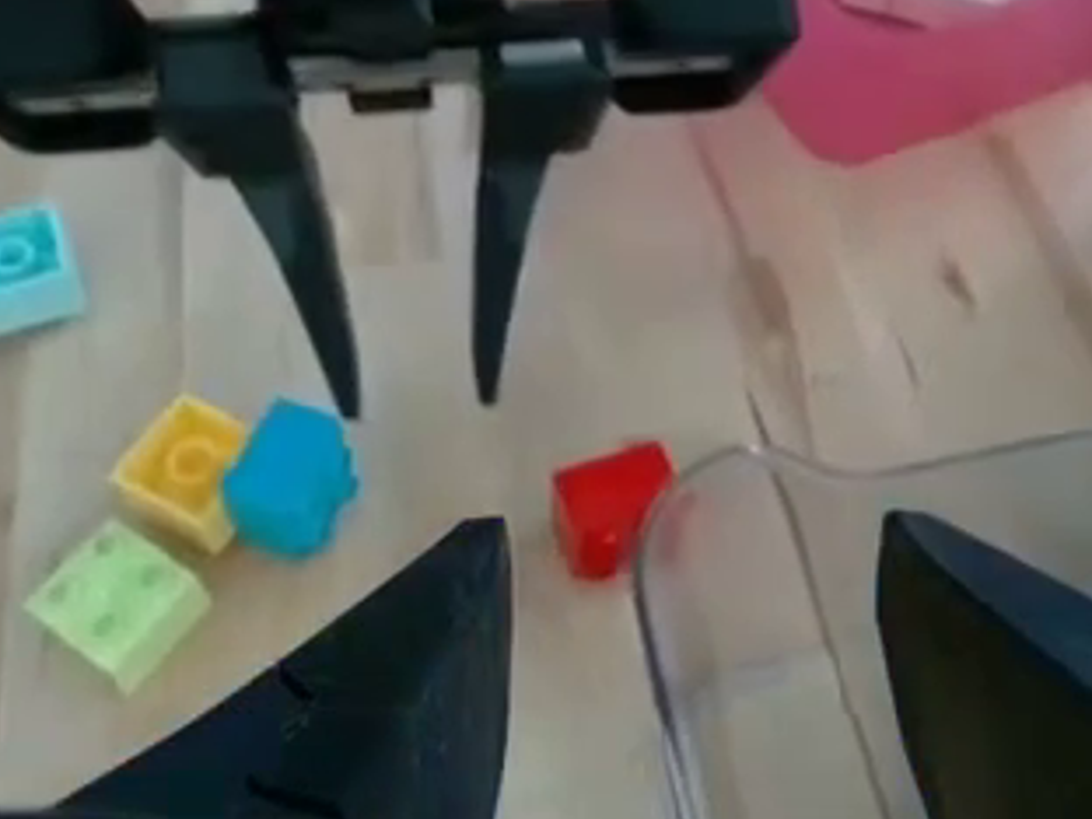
To fix the centring error on the light green block at pixel <120, 603>, should the camera be rotated left or right? -> left
Sliding the red block at pixel <610, 505> straight sideways in the image until it meets the blue block at pixel <295, 474>, which direction would it travel: left or right? -> left
Suppose the blue block at pixel <295, 474> moved straight down the image without any sideways drift. Would it end up in the left half of the frame? -> yes
Sliding the light green block at pixel <120, 603> straight sideways in the image until it meets the red block at pixel <610, 505>, which direction would it travel: right or left? -> right
Which half of the photo would a careless crop have to discard to lose the yellow block at pixel <180, 467>, right or left? -> left
